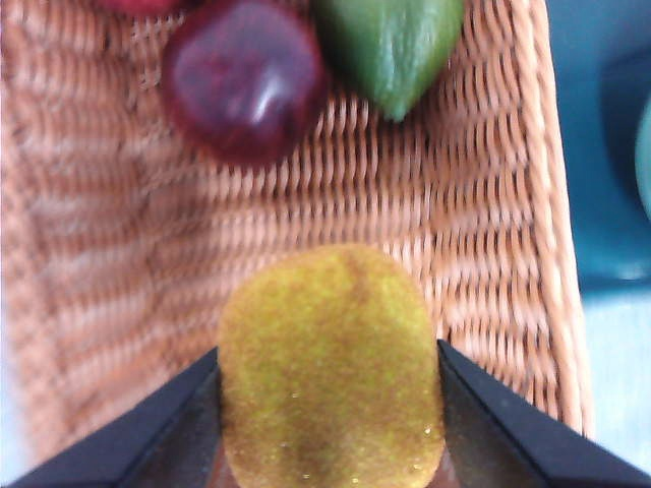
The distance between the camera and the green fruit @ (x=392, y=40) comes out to 16 cm.
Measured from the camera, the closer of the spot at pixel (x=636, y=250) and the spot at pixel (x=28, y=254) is the spot at pixel (x=28, y=254).
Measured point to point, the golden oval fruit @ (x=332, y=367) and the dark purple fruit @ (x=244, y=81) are 10 cm apart.
